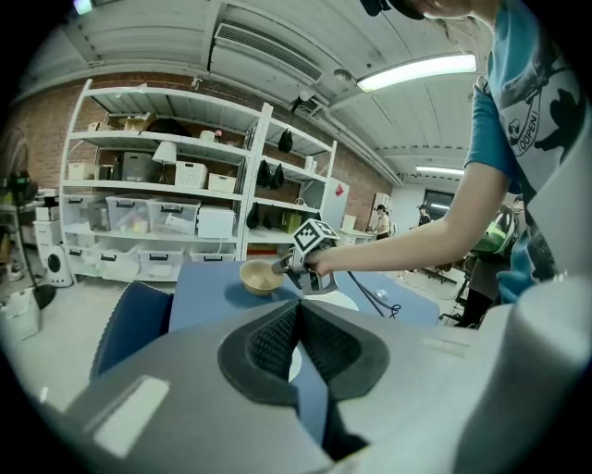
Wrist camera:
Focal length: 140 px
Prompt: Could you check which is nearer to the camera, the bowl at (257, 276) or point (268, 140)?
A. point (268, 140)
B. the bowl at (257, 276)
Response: B

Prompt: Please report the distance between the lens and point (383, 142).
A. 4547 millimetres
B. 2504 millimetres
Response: B

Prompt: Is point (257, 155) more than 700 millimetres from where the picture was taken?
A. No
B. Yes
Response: B

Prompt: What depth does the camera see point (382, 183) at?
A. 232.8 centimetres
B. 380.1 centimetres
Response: B

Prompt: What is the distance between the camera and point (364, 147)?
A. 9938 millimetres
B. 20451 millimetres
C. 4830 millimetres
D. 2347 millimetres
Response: D

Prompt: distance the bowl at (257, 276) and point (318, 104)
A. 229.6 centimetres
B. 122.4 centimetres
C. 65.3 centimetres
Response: A

